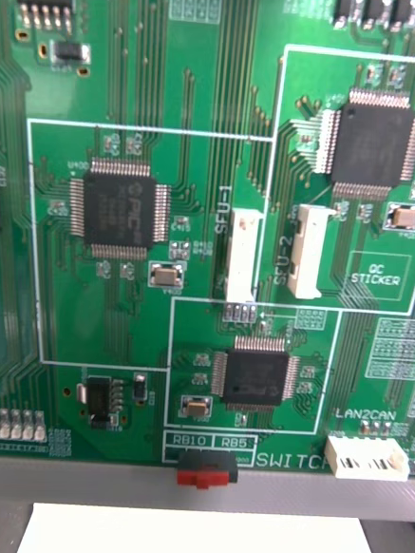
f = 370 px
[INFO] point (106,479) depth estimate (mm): 66
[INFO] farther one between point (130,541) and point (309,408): point (130,541)
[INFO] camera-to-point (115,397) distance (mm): 61
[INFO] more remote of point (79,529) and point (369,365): point (79,529)
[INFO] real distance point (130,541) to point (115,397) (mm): 253
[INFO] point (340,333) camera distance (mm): 58
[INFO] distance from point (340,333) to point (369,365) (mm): 8
